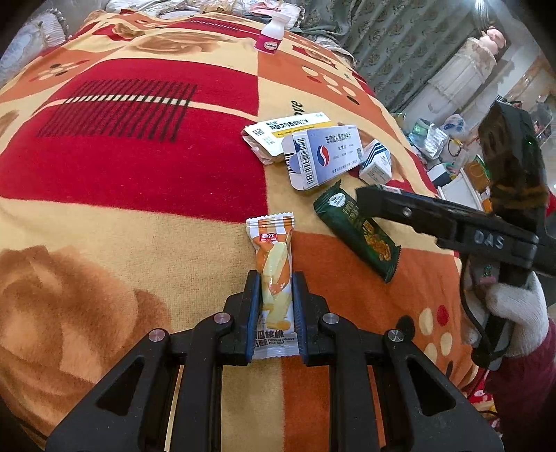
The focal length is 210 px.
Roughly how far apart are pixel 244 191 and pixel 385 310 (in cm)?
15.2

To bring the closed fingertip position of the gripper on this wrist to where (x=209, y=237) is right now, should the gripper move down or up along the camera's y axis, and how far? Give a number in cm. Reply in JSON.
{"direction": "up", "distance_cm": 2.8}

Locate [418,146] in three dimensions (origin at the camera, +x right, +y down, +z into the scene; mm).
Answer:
(1443, -808, 1688)

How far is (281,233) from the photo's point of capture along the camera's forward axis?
0.127 metres

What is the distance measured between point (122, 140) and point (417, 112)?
2.601 metres

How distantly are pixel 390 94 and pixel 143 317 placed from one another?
8.804ft

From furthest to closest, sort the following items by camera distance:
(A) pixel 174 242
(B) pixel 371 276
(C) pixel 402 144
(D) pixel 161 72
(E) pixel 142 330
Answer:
(C) pixel 402 144 > (D) pixel 161 72 > (B) pixel 371 276 > (A) pixel 174 242 > (E) pixel 142 330

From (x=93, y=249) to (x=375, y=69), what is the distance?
8.073ft

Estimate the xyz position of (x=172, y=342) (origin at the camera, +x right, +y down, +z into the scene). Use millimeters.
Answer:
(-38, 43, 65)

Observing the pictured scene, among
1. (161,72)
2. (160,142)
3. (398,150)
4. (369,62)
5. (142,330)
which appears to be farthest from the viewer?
(369,62)

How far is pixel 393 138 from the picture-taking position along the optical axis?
0.376 meters

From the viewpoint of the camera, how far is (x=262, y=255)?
11.9 cm

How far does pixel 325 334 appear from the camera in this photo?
2.79 inches

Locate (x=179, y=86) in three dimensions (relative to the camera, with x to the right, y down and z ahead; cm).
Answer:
(-10.8, -15.9, 18.6)

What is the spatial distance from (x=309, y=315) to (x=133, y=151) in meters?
0.161

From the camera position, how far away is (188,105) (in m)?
0.176

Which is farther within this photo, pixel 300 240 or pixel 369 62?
pixel 369 62

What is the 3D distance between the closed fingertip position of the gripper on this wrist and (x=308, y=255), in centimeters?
3.5

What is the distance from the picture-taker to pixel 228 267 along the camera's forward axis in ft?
0.407

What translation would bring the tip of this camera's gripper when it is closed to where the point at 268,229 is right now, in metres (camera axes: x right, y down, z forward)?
(-0.004, -0.033, -0.002)

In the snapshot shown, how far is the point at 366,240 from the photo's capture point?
16.7cm

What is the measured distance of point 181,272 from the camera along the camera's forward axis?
0.111 meters

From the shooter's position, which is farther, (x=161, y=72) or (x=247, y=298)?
(x=161, y=72)

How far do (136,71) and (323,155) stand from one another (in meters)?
0.259

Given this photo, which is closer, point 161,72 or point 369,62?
point 161,72

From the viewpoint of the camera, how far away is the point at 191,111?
6.85 inches

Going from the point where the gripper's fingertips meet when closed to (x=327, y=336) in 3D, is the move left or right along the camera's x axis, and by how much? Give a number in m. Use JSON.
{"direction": "right", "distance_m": 0.020}
